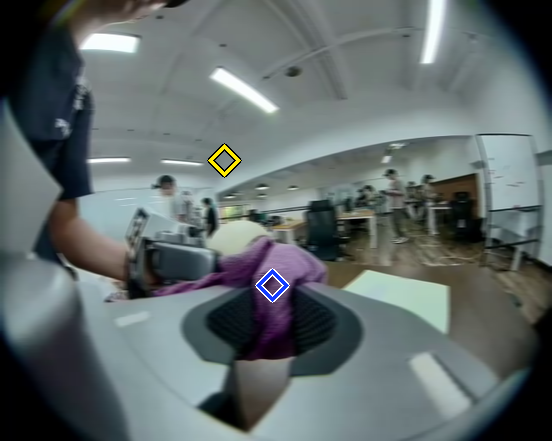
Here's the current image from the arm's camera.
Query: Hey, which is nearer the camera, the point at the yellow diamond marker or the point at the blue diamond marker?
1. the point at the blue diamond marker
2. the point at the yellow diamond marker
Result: 1
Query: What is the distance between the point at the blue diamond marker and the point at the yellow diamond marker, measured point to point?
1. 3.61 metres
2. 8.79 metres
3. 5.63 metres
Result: 3
